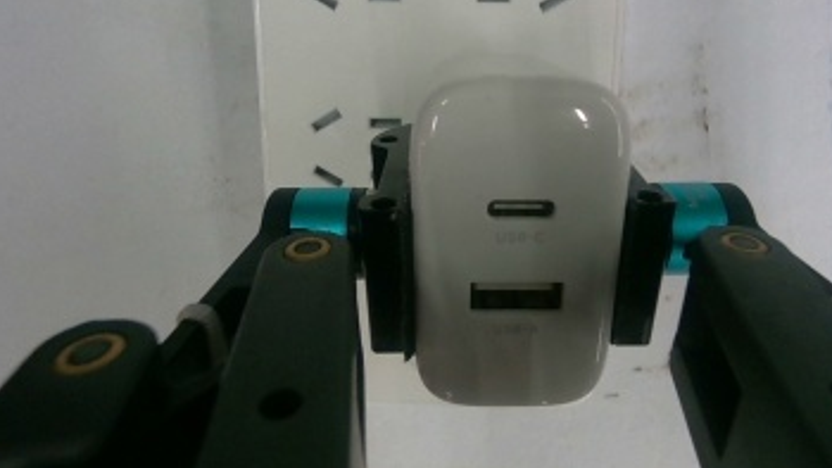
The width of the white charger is 33 mm.
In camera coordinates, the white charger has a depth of 79 mm.
